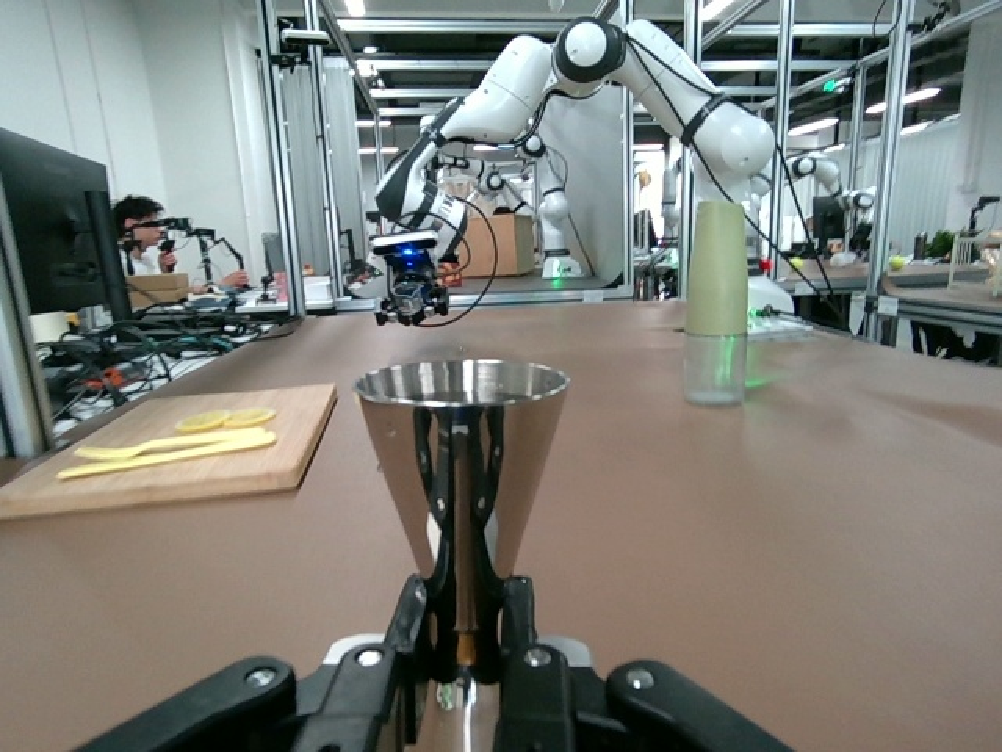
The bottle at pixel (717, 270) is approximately 66 mm in width.
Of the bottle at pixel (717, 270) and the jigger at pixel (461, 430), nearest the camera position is the jigger.
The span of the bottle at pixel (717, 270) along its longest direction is 231 mm.
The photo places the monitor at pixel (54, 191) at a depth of 1144 mm.
